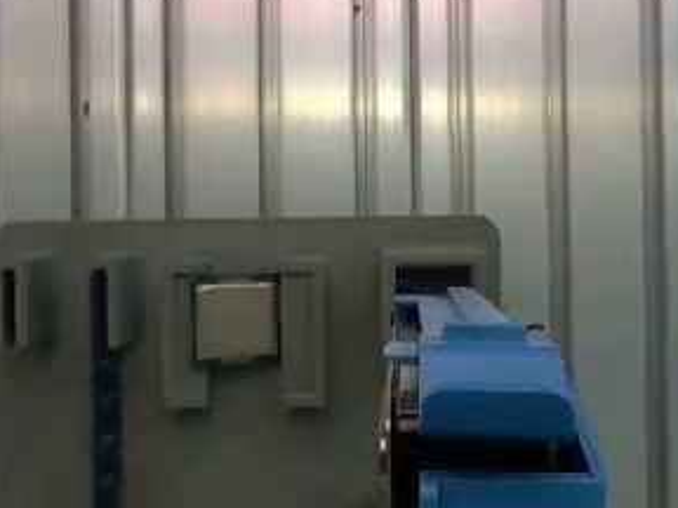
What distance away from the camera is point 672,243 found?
1.250 ft

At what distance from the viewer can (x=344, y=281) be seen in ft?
1.252

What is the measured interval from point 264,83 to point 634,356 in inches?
7.57

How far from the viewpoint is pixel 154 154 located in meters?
0.396

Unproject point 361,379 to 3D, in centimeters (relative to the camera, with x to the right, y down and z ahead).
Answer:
(1.0, 5.1, 38.3)

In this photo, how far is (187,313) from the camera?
379 mm

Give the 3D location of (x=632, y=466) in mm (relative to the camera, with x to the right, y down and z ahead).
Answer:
(122, 89, 384)

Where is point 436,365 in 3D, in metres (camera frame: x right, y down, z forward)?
(0.012, 0.014, 0.118)

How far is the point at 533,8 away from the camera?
0.383 metres

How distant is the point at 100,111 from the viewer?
398mm

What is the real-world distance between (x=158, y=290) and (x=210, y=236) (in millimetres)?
30

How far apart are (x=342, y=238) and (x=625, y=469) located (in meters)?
0.152

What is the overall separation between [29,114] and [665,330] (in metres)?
0.282

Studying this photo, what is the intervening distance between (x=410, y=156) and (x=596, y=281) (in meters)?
0.093

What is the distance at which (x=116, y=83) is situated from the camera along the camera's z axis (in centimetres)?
39.7

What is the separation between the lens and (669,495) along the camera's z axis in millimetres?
383

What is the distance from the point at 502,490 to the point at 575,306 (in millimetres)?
289

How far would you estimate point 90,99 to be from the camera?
399mm
